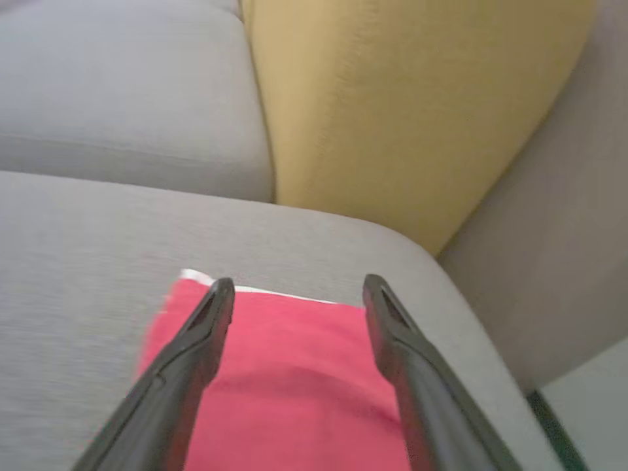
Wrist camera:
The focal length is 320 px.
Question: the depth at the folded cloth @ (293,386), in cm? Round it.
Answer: That's 19 cm.

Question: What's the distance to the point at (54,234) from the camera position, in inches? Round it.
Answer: The depth is 9 in.

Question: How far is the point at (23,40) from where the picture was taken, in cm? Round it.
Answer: Close to 50 cm.

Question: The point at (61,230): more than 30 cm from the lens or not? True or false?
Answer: false

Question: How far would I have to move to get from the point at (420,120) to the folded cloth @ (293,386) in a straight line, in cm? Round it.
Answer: It's about 35 cm.

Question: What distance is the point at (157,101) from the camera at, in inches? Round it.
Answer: Depth: 19 in.

